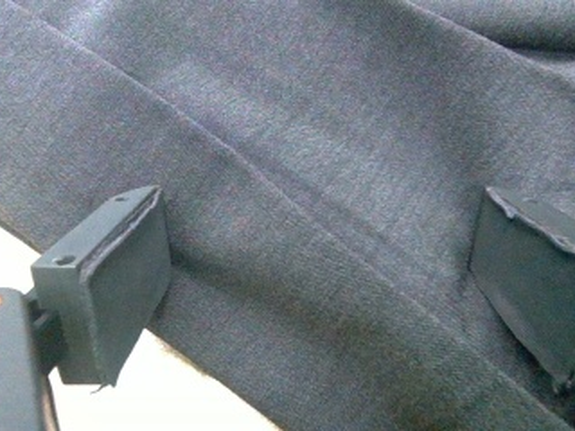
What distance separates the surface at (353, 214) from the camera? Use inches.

4.4

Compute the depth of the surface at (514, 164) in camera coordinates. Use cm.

11.6

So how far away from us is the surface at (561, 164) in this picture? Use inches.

4.6

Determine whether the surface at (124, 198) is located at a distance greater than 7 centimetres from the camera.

Yes

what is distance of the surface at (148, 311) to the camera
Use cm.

9.2

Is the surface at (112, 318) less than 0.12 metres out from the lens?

Yes

